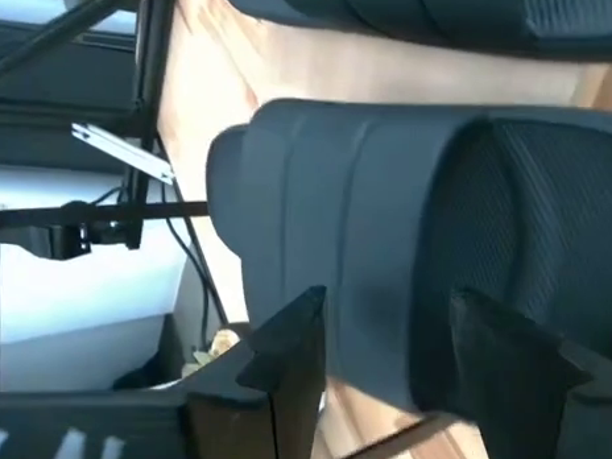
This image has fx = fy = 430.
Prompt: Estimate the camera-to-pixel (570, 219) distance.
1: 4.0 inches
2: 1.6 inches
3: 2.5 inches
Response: 1

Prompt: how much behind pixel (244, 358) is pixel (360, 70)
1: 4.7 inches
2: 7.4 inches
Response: 2

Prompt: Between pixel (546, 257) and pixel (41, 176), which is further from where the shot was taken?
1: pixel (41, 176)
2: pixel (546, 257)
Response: 1

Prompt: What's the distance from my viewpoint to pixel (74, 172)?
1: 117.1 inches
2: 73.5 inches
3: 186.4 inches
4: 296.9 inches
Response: 1

